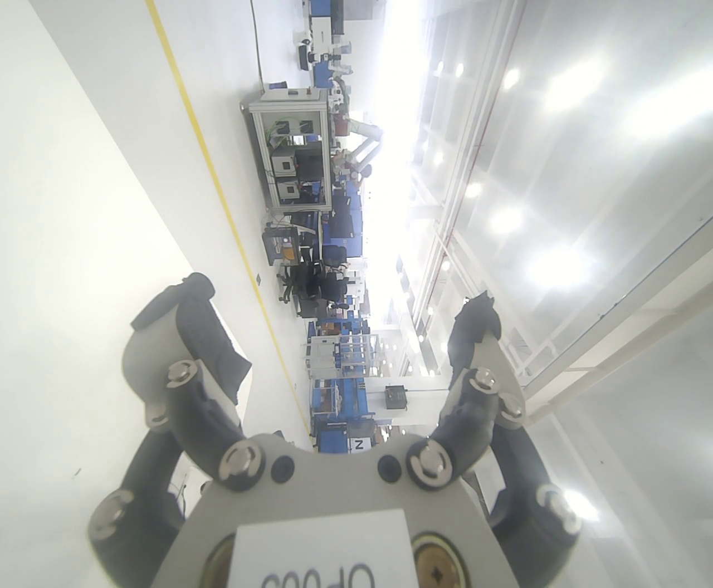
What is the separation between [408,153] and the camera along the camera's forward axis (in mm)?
7618

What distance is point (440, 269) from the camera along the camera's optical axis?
7.86m

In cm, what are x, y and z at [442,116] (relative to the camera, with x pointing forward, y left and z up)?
(691.9, -276.0, 489.1)

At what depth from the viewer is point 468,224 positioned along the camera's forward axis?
6.87 metres

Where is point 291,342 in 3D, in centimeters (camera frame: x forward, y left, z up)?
(453.1, 94.0, -92.5)

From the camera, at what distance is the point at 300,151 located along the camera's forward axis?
307.7 cm

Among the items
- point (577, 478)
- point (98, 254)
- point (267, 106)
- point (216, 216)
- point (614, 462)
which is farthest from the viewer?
point (577, 478)

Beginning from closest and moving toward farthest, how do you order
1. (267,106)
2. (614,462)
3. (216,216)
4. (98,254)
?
(98,254)
(216,216)
(267,106)
(614,462)

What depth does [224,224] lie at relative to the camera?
2.25 metres

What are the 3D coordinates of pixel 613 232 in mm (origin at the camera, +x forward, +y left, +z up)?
(3909, -4253, 941)

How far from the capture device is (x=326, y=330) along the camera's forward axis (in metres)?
6.91

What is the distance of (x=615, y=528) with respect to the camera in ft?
13.76

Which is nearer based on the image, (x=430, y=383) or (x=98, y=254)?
(x=98, y=254)

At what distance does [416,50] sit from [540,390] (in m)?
8.61

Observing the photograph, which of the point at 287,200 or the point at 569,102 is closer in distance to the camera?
the point at 287,200

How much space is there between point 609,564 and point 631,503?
1183 millimetres

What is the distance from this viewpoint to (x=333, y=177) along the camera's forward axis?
10.713ft

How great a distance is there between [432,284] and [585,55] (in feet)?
18.09

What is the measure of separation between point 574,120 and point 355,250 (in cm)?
431.9

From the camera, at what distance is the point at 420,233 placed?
26.110 feet

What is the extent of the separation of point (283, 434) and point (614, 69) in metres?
7.37

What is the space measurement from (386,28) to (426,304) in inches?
291.17

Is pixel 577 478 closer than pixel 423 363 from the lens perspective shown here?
Yes
